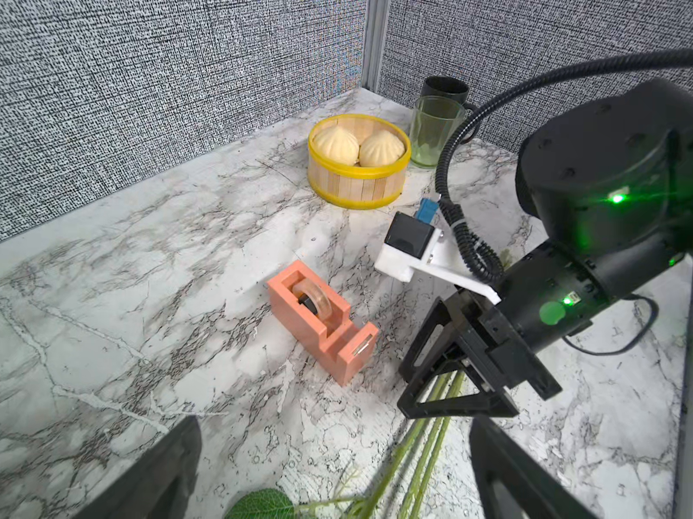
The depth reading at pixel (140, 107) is 16.8in.
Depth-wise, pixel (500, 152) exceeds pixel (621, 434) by 12.2in.
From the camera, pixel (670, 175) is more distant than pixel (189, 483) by 2.0in.
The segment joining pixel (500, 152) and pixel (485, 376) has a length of 21.2in.
